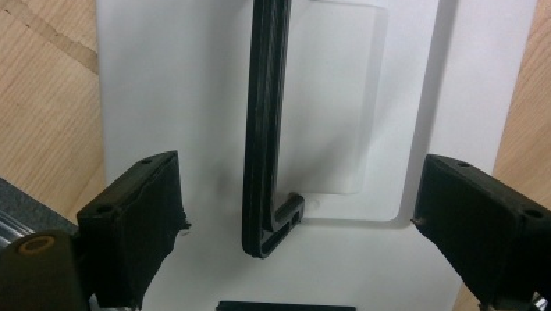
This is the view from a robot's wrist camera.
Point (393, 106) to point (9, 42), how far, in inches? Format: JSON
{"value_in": 7.2}

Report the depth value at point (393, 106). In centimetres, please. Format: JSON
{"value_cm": 13.5}

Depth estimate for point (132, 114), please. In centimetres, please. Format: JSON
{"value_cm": 12.9}

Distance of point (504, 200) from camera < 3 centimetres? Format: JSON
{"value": false}

